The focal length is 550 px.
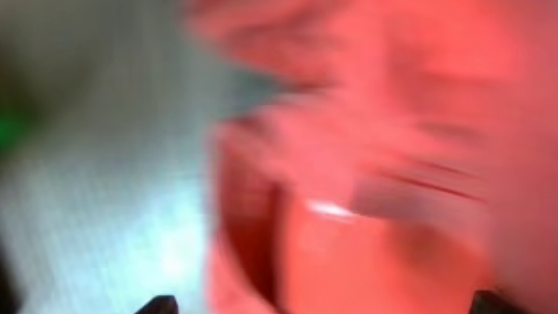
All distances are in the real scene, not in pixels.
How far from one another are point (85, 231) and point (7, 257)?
0.150 feet

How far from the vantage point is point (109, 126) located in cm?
24.8

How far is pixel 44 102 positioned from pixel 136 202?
0.063 m

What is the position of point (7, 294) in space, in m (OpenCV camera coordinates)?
(-0.129, 0.065, 0.275)

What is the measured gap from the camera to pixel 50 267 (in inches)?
10.46

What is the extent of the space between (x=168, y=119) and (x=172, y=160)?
0.69 inches

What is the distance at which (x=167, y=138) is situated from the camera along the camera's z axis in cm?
24.0

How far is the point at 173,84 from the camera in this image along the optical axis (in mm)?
236

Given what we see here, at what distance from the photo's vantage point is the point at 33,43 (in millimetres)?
255

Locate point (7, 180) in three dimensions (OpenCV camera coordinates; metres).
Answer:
(-0.126, 0.011, 0.267)

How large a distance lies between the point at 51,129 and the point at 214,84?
82 mm

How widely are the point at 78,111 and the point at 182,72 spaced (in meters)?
0.054

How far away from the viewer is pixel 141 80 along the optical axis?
24.1cm

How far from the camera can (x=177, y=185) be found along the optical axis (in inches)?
9.49

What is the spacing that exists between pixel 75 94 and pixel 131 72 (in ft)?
0.098

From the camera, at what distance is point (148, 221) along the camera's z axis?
0.247 metres

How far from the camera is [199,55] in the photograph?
0.231 m

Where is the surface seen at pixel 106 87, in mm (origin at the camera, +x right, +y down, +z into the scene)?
(-75, -31, 246)
